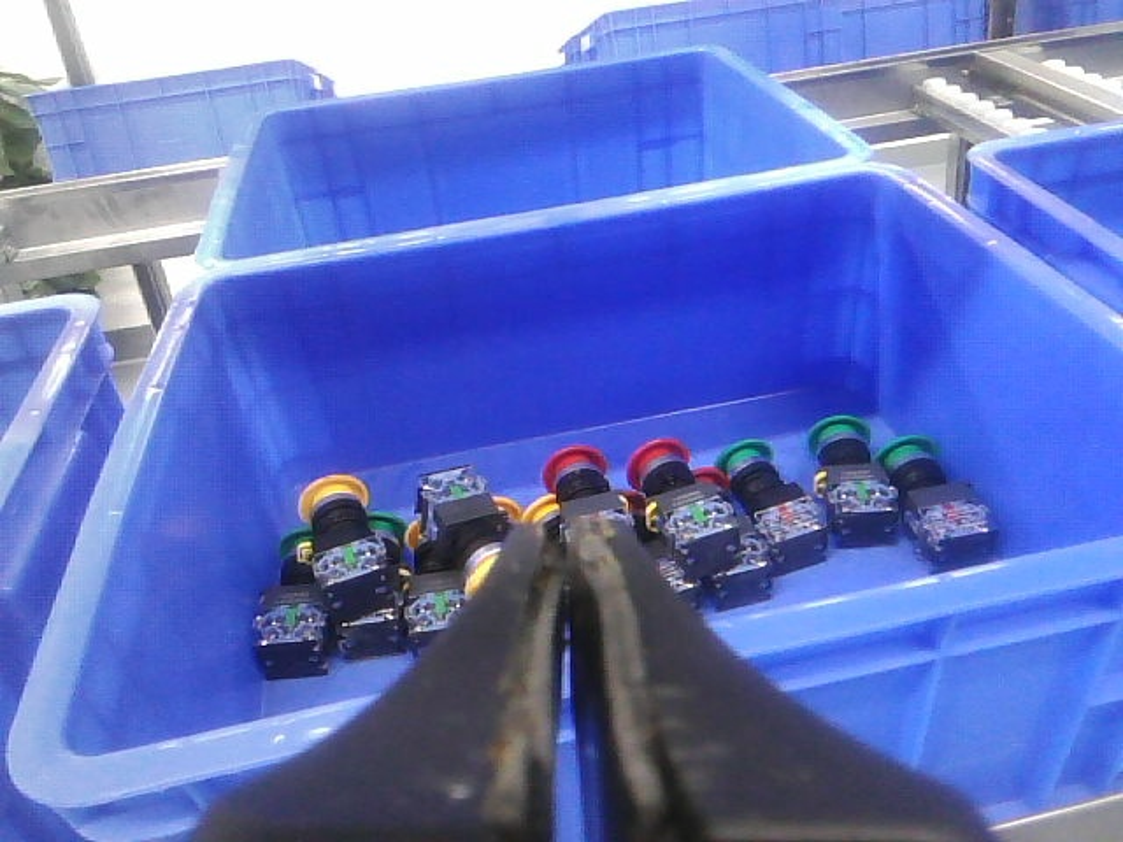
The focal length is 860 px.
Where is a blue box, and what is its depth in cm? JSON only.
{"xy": [344, 171], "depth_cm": 79.1}
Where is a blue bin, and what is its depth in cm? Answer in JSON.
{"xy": [1039, 202], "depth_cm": 47.1}
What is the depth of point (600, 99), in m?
0.80
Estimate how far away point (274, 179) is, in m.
0.73
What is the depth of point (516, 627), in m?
0.09
